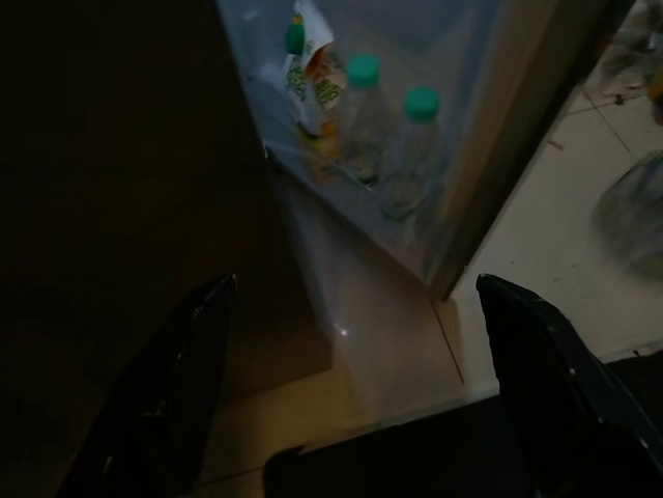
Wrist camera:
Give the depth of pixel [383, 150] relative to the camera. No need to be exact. 43 cm
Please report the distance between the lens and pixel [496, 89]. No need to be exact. 32 cm
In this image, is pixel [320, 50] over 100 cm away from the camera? No
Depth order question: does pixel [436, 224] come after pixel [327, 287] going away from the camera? No
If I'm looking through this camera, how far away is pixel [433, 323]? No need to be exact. 79 cm
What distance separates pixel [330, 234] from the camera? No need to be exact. 88 cm
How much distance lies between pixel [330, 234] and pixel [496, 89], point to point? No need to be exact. 58 cm
